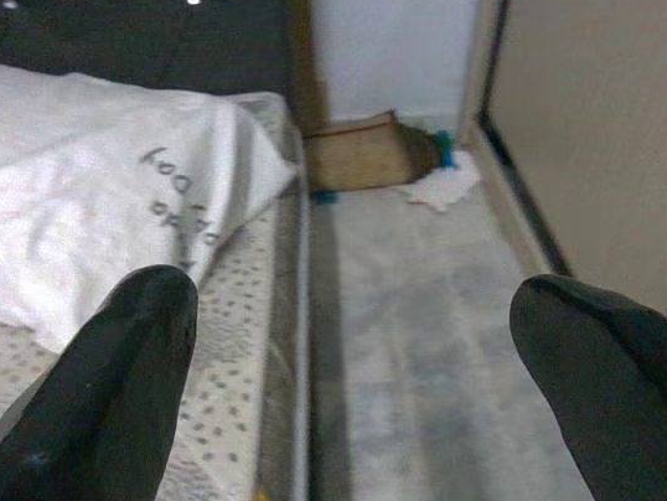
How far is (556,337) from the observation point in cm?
8.9

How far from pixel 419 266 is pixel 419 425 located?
1.166ft

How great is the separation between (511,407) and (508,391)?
3.0 cm

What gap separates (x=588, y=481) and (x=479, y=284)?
0.98 meters

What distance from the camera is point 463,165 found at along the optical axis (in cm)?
129.4

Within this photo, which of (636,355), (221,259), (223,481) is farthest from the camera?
(221,259)

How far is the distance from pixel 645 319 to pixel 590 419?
18 mm

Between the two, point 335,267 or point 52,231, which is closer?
point 52,231

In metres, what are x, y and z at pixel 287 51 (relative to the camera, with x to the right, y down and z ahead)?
(-0.076, -0.324, 0.829)

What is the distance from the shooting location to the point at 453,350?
931mm

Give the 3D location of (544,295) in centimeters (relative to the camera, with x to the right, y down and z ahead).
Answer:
(3.9, 0.8, 9.3)

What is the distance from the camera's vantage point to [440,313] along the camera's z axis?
3.246ft

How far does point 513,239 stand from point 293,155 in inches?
21.91

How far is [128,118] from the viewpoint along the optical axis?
0.53 m

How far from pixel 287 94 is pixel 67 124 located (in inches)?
16.68

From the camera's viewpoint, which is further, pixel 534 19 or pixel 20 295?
pixel 534 19

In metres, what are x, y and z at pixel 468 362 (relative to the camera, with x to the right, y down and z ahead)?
(0.244, 0.204, 0.911)

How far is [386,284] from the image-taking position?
41.08 inches

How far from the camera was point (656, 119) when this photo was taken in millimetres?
641

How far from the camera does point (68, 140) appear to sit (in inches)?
19.24

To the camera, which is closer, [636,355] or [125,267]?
[636,355]

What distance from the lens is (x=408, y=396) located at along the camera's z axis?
87.3 cm

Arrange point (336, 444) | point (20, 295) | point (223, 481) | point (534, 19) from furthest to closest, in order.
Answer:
point (534, 19) > point (336, 444) > point (20, 295) > point (223, 481)
